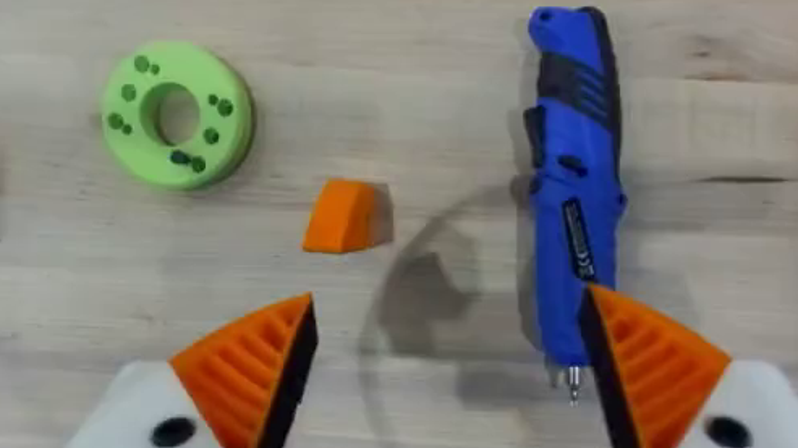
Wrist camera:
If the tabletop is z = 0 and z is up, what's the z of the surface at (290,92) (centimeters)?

0.0 cm

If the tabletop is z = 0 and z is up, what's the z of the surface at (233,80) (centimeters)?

1.7 cm

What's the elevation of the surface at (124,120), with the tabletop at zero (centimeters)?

1.9 cm

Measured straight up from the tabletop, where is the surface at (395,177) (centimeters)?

0.0 cm

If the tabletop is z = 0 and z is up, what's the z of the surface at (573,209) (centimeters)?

4.3 cm

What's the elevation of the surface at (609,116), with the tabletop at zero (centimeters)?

3.5 cm

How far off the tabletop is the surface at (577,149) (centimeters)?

3.9 cm

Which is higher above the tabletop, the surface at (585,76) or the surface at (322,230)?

the surface at (322,230)

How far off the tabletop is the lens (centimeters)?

37.4 cm

